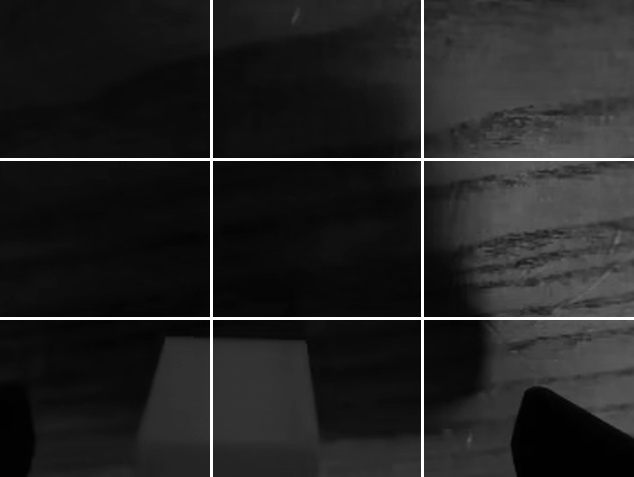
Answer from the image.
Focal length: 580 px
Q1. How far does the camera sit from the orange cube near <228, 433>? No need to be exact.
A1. 8 cm

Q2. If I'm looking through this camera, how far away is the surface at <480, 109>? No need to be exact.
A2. 9 cm

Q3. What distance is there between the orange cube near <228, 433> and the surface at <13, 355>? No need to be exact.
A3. 5 cm

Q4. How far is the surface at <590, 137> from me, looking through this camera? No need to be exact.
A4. 10 cm

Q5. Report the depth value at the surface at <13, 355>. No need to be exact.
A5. 10 cm

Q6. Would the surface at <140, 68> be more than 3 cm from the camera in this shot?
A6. Yes

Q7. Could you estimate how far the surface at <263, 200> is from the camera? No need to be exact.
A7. 9 cm

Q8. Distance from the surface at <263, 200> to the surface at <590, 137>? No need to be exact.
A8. 5 cm

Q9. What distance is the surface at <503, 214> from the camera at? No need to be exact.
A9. 10 cm

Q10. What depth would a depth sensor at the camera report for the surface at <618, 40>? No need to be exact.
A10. 9 cm

